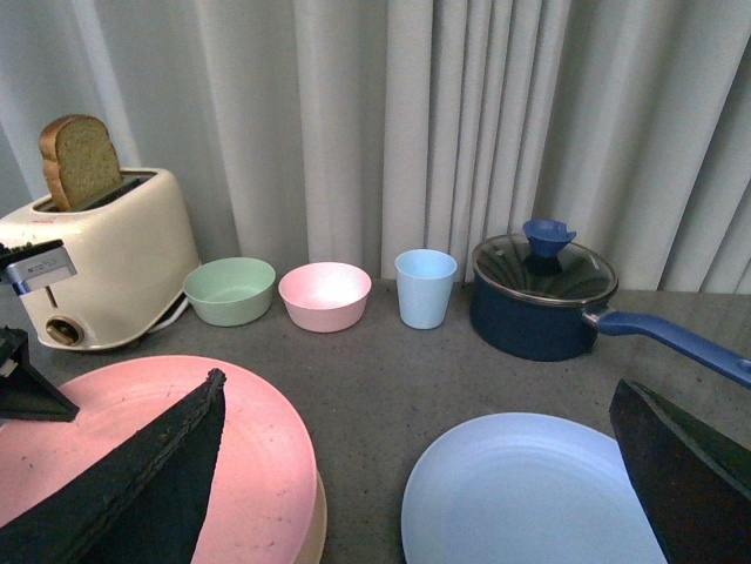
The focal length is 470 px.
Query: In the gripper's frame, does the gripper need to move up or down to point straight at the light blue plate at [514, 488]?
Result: down
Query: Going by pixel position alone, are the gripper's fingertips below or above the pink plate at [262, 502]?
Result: above
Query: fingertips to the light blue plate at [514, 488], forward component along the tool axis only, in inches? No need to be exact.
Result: 7
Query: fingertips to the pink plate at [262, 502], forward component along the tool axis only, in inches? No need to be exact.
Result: 6
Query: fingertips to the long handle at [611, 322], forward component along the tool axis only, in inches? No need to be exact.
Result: 13
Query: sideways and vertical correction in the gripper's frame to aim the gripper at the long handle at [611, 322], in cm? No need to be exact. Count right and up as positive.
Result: [+23, -20]
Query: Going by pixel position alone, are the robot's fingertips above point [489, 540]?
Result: yes
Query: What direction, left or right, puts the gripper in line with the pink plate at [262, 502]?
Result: left
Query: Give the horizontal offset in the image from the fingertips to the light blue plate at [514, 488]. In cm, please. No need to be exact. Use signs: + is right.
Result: +11
